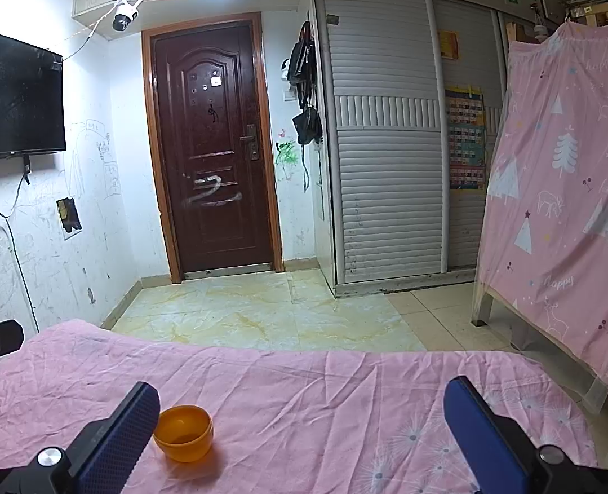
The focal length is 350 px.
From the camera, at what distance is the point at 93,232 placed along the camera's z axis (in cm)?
187.3

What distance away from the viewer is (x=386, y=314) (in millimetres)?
1894

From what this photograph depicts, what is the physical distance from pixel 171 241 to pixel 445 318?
6.572 feet

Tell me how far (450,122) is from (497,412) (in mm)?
2164

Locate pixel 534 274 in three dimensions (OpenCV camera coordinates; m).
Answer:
(0.974, 0.087, 1.228)

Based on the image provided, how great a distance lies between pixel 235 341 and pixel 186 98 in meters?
1.78

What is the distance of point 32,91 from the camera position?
43.36 inches

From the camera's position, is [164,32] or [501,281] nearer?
[501,281]

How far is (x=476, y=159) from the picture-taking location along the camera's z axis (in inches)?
81.72

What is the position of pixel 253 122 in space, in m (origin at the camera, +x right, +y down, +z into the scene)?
(-0.362, -0.922, 2.424)

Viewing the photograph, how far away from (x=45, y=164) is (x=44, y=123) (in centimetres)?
22.2

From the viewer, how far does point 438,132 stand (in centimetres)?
195.6

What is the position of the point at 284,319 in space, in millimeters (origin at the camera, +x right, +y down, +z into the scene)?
(-112, 411, 1941)

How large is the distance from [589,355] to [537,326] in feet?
1.03

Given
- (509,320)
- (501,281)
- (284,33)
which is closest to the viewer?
(501,281)

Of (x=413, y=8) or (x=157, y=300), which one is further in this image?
(x=157, y=300)

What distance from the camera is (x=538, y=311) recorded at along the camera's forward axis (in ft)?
3.89

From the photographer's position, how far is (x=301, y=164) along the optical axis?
250.6 cm

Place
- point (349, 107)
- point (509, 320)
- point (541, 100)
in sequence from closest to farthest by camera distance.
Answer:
point (541, 100) < point (509, 320) < point (349, 107)

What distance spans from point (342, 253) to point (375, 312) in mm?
405

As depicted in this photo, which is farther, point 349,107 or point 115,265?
point 115,265

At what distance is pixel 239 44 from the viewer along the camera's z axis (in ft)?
7.35

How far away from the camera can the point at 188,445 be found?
0.17m
